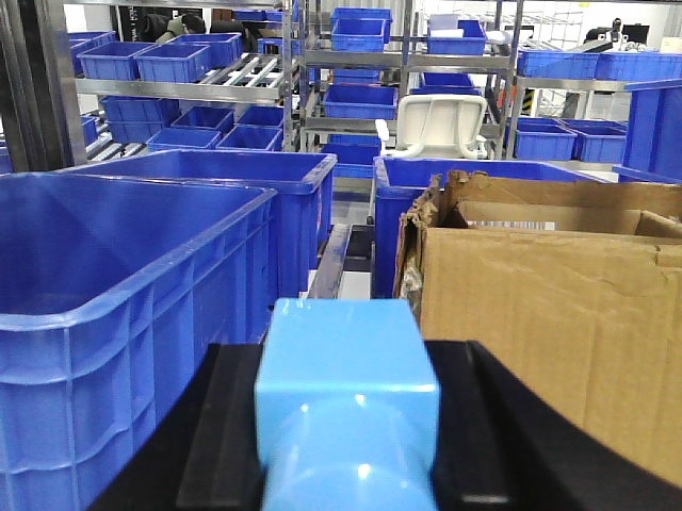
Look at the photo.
I want to know how far the torn cardboard box at (554, 289) is from the camera. No need to be exact.
The estimated depth of the torn cardboard box at (554, 289) from the camera is 13 inches.
Estimate the distance from the camera to the light blue block at (343, 352). No need to be exact.
The image puts the light blue block at (343, 352) at a depth of 4 inches.
Point (171, 228) vs the large blue bin at (118, 289): is the first one nearer the camera? (Y/N)
N
